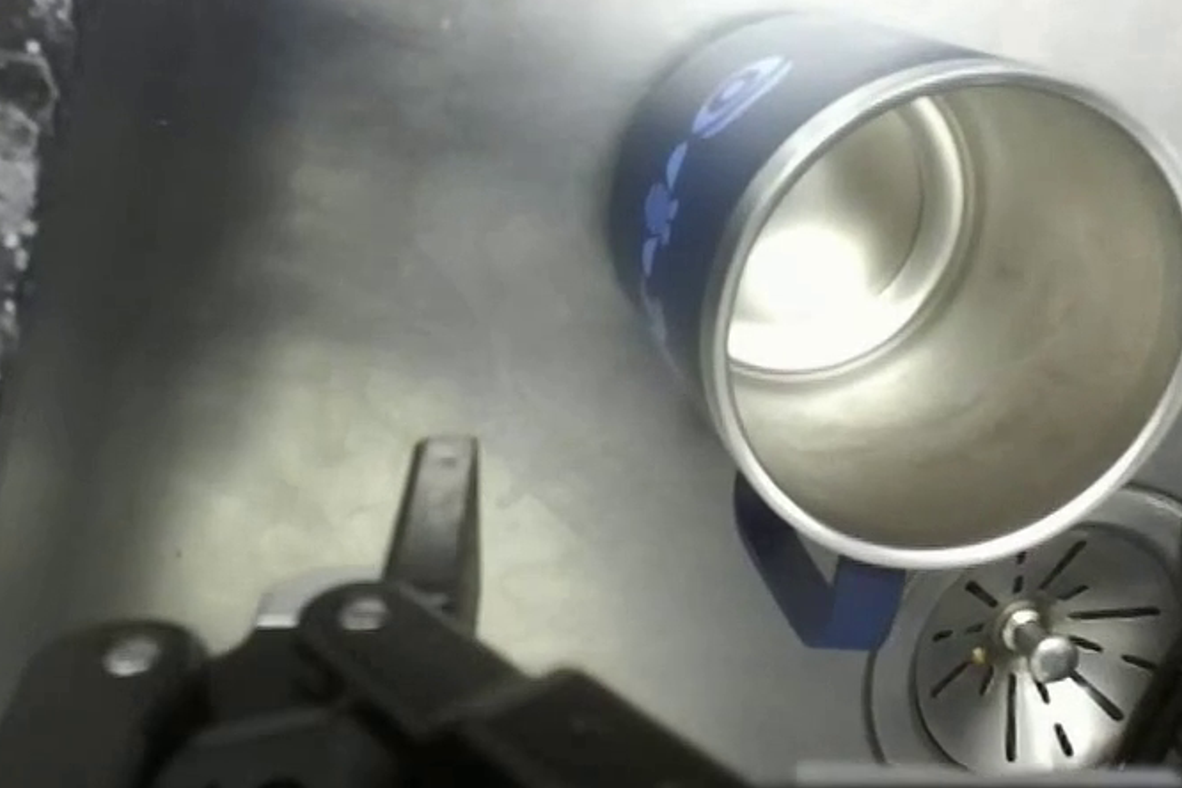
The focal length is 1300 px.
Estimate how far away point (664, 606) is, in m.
0.334
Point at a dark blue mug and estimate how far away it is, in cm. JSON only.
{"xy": [687, 201], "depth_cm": 23.1}
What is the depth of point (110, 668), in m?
0.104
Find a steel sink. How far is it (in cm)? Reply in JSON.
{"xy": [226, 467], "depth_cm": 30.4}
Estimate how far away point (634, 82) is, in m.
0.290
